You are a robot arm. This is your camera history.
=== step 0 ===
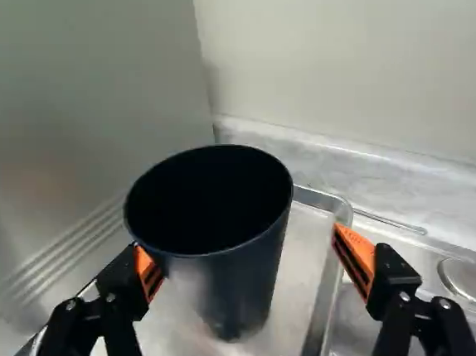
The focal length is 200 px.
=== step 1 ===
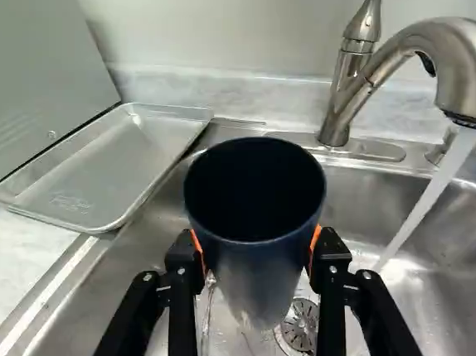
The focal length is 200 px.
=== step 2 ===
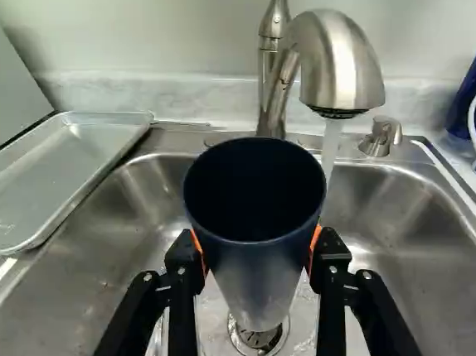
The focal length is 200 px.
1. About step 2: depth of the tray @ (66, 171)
Roughly 349 millimeters.
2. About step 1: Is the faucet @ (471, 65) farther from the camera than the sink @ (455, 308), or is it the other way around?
The sink is deeper.
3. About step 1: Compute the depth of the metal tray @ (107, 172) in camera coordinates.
Depth: 343 millimeters.
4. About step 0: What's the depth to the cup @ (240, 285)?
Its depth is about 99 millimeters.
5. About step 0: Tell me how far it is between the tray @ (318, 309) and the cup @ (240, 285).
145 millimeters or so.
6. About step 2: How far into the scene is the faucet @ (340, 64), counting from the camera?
Estimated at 112 millimeters.
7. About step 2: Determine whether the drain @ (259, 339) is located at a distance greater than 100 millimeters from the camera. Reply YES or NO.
YES
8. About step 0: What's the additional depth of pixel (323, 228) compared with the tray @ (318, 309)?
By about 80 millimeters.
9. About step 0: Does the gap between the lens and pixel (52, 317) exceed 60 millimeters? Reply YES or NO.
YES
